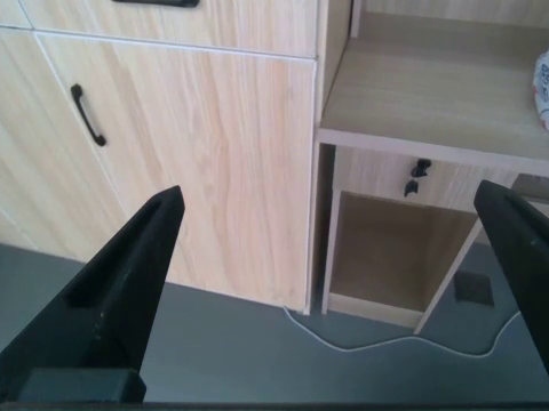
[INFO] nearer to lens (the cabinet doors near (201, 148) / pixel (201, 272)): cabinet doors near (201, 148)
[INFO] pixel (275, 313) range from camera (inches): 44.9
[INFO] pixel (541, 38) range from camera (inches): 30.3
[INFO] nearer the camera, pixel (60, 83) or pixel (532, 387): pixel (60, 83)
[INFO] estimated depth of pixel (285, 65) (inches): 21.3
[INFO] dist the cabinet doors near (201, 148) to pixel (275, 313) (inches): 24.8
